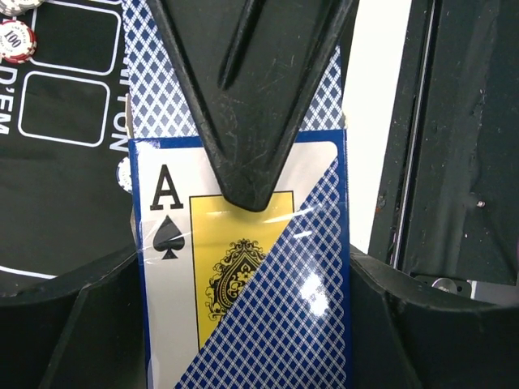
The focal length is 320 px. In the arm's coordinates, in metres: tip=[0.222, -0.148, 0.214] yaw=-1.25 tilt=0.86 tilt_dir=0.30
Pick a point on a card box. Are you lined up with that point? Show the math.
Card box: pixel (243, 325)
Going straight down, the gripper lands at: (247, 234)
Gap right in the picture ~ 0.000 m
Gap up in the picture ~ -0.021 m
Picture right, in the arm's axes = (cos(yaw), sin(yaw)) = (cos(-1.25), sin(-1.25)) = (0.315, -0.949)
Picture up, in the arm's axes = (-sin(yaw), cos(yaw)) = (0.949, 0.315)
Move = gap right * picture right + gap up * picture up = 0.000 * (0.315, -0.949) + (-0.021) * (0.949, 0.315) = (-0.020, -0.007) m
Goal = tip + move = (0.222, -0.148) + (-0.020, -0.007) = (0.202, -0.155) m
Distance to move = sqrt((-0.020)**2 + (-0.007)**2) = 0.021 m
Lined up (within 0.02 m)? 0.021 >= 0.02, so no
